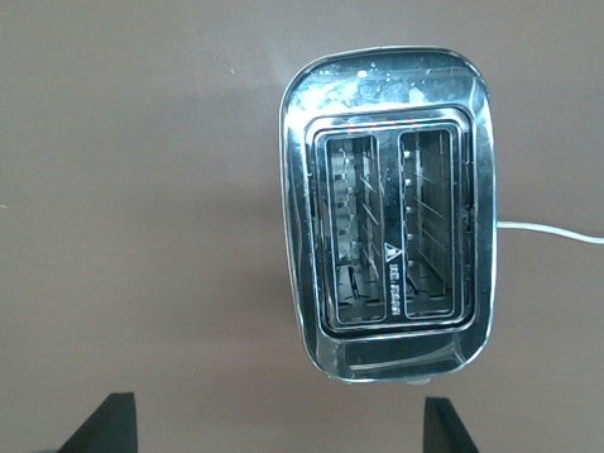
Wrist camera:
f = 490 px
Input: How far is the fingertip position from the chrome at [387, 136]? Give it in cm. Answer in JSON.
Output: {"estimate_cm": 23.0}
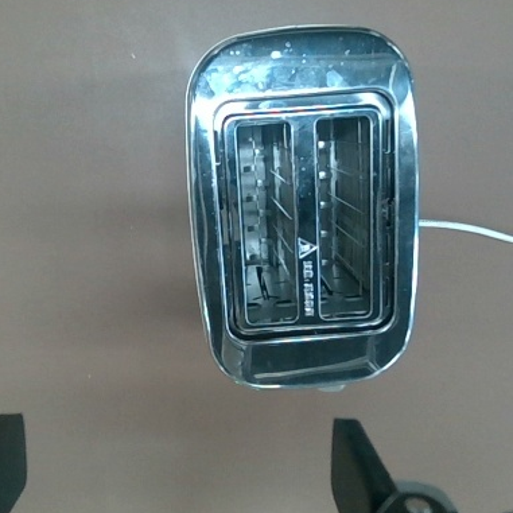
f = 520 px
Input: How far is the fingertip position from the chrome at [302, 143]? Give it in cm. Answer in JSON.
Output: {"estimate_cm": 23.0}
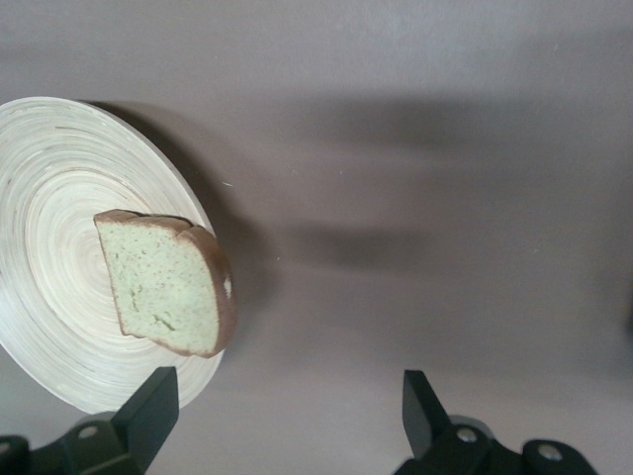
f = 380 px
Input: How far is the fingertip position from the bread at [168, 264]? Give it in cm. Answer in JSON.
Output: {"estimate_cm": 18.3}
